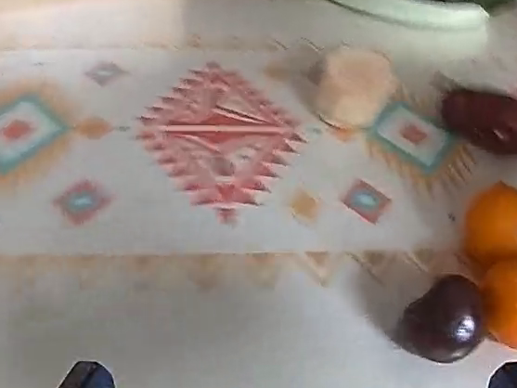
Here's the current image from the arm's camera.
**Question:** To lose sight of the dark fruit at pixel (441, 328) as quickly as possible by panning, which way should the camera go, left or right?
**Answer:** Left

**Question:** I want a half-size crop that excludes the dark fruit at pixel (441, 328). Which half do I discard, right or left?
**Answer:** Right

